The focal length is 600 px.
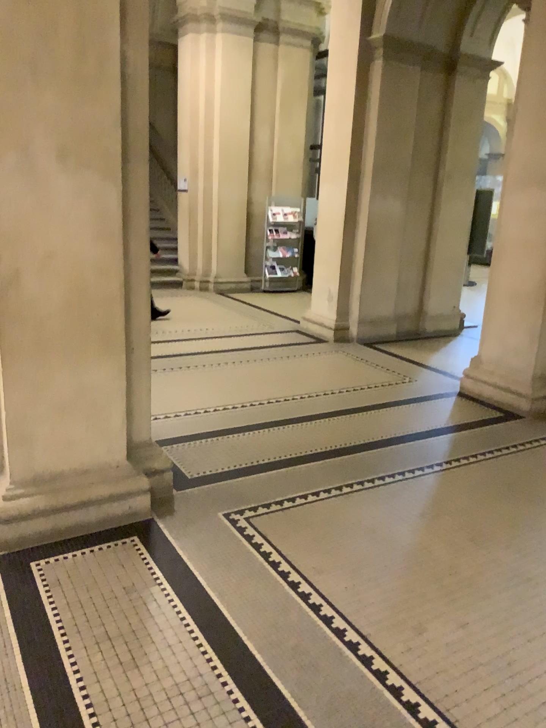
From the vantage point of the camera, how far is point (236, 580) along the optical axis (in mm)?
2555

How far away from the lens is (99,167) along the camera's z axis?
2592mm

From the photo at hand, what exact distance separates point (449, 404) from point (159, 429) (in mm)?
2351

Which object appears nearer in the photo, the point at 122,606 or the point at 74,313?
the point at 122,606

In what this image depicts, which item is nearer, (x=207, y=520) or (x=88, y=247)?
(x=88, y=247)

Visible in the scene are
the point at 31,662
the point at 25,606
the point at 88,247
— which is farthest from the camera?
the point at 88,247

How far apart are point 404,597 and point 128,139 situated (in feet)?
7.56

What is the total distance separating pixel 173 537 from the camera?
9.35 feet

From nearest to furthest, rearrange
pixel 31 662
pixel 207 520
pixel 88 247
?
pixel 31 662
pixel 88 247
pixel 207 520

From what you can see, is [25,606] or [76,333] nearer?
[25,606]

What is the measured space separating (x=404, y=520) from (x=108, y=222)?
207cm

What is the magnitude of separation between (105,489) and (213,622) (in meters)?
0.92

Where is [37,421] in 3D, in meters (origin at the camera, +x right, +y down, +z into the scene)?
(-1.06, 0.29, 2.72)

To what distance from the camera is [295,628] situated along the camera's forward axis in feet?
7.50

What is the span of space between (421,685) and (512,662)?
1.24 ft

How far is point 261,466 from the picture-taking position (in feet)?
12.1

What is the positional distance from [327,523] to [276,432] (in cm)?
122

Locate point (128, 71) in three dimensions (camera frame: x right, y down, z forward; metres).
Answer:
(-0.62, -1.24, 2.62)

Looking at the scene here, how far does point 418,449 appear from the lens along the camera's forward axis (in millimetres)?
4027

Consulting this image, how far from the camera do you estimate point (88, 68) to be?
97.6 inches

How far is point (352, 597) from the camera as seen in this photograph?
2484 mm

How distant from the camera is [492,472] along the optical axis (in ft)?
12.3

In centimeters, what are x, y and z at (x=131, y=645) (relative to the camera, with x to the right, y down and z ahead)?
(-51, 104, 216)
